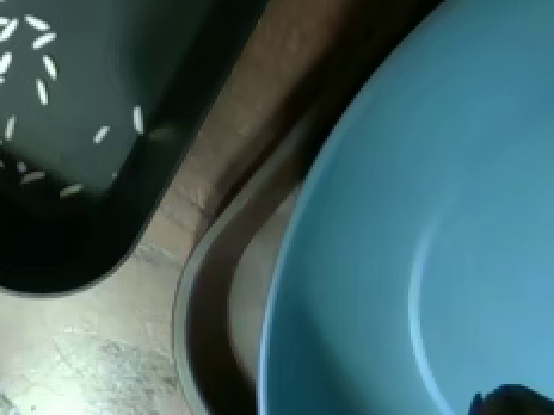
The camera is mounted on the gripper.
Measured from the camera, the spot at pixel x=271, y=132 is 20.2 cm away.
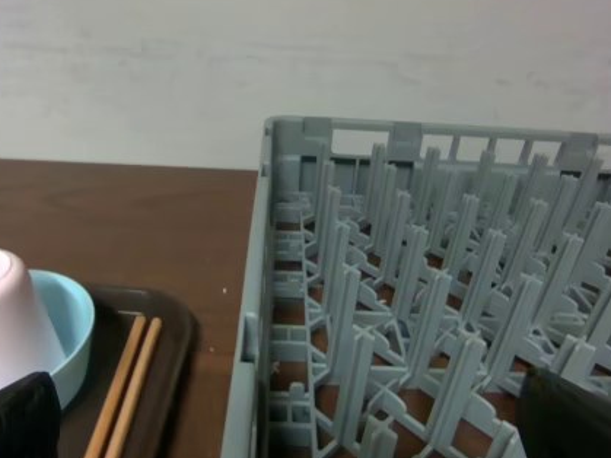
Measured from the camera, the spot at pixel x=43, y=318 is 26.5 cm away.
